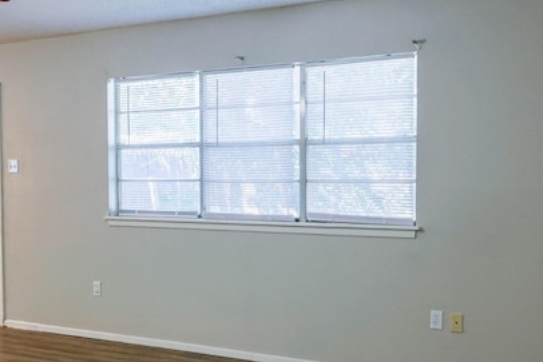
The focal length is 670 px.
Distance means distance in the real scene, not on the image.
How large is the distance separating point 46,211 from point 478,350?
3.40 metres

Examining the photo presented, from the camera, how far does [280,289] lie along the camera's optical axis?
174 inches

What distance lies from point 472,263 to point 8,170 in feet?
12.3

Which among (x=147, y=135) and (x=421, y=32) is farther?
(x=147, y=135)

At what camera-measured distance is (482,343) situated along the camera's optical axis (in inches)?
153

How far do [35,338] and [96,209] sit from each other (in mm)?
1132

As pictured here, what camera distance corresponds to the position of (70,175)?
5.19 m

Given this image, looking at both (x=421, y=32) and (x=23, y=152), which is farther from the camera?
(x=23, y=152)

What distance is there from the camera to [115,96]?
5.07 m

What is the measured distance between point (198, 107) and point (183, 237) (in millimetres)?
925

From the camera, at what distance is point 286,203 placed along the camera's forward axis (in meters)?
4.44

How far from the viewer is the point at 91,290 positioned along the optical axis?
5.11m

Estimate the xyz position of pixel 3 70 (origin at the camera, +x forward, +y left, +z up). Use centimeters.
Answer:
(549, 223, 92)

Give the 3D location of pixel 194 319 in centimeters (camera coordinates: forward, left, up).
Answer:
(471, 55, -99)

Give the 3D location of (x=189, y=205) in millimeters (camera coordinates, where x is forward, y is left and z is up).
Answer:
(4773, 590, -173)

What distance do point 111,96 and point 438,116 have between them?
2436 mm

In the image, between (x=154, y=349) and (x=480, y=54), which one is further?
(x=154, y=349)

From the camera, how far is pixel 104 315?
16.6 feet

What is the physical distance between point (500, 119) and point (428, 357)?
1443 millimetres

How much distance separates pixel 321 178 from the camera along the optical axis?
4329 mm

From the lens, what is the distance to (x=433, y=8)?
4.02 metres
